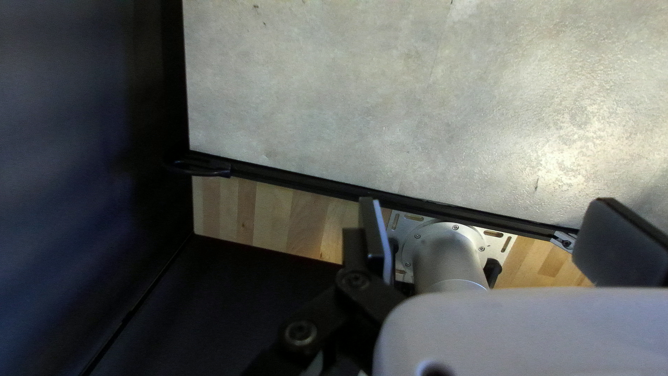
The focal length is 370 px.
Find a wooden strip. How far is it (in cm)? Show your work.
Position in the image: (272, 196)
Edges: (254, 215), (289, 219)
Size in the image = sqrt((289 - 254)**2 + (219 - 215)**2) = 35 px
True size ~ 5.6 cm
Depth = focal length * true size / size in the image = 370 * 5.6 / 35 = 59.2 cm
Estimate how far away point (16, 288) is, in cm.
47.2
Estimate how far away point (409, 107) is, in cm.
45.8
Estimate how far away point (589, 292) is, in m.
0.080
